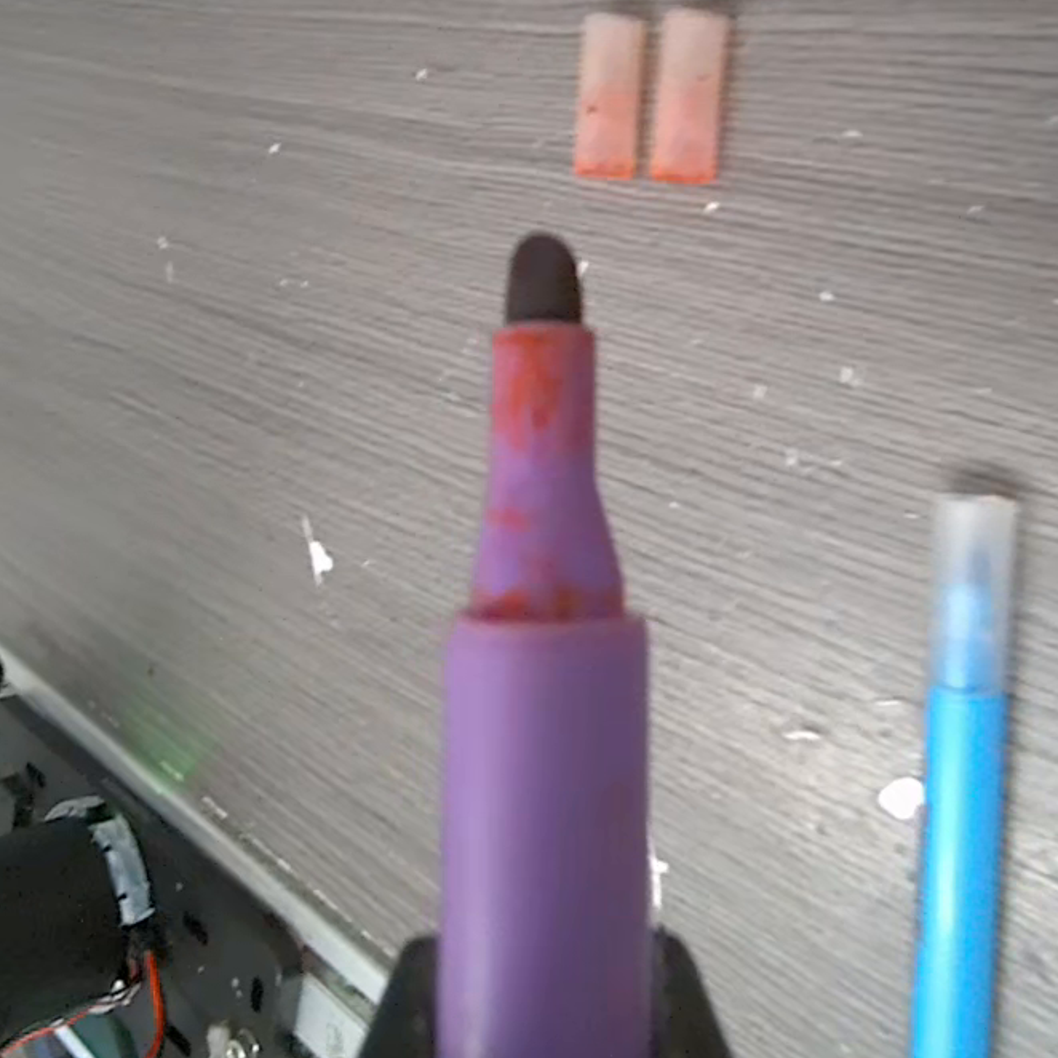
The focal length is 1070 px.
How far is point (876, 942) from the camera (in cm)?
23.8
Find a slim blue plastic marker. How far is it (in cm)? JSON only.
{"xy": [975, 521], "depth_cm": 21.5}
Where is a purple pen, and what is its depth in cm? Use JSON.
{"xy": [548, 649], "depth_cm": 7.2}
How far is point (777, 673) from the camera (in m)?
0.253
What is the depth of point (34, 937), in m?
0.357
